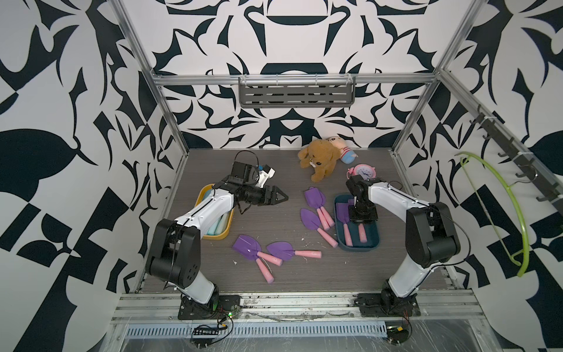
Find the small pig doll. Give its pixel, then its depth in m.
(348, 156), 1.119 m
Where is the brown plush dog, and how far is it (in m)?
(321, 156), 0.970 m
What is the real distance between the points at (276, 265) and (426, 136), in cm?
88.7
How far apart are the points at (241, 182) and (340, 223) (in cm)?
49.5
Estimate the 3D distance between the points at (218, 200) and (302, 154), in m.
0.54
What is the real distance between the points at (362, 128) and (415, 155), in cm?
28.7
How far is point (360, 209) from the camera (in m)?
0.79
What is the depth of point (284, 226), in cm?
94.6
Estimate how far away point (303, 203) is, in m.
1.02
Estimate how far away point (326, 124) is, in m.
1.15
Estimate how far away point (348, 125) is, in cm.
117.1
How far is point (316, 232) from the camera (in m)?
0.93
